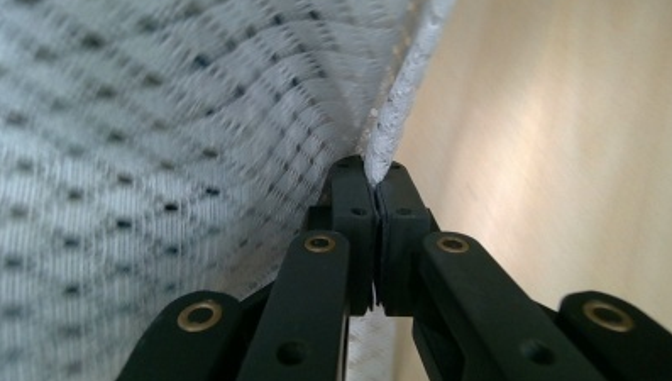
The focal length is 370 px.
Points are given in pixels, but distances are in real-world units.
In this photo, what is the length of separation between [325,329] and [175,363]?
0.069 feet

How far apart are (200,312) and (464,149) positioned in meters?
0.092

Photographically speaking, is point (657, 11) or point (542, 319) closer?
point (542, 319)

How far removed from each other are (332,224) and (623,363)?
5.4cm

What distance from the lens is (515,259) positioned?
11.2 cm

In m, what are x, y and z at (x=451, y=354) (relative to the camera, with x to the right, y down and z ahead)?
(0.022, 0.031, 0.069)

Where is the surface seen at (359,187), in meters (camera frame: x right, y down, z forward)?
(0.006, -0.001, 0.092)

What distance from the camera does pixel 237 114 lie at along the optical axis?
9.3 centimetres

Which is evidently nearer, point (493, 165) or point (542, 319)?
point (542, 319)

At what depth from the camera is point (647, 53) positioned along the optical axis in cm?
12.0

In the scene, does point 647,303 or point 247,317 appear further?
point 647,303

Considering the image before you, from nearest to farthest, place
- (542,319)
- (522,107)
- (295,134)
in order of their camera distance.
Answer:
(542,319), (295,134), (522,107)

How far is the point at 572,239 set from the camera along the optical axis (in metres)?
0.112

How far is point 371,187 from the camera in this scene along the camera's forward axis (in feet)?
0.313

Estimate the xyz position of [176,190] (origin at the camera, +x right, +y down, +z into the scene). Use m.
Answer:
(-0.040, 0.000, 0.093)

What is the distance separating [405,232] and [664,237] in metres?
0.091

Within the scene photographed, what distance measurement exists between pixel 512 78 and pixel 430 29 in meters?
0.044

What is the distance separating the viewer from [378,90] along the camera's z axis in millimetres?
99

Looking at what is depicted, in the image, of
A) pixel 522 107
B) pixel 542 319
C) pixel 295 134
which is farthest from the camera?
pixel 522 107

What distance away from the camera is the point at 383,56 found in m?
0.097

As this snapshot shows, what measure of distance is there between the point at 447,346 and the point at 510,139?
0.245ft

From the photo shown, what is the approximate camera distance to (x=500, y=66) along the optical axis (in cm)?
12.2

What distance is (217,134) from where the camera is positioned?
0.304ft
